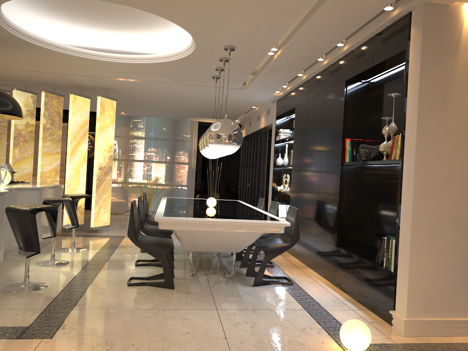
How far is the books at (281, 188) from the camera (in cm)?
747.1
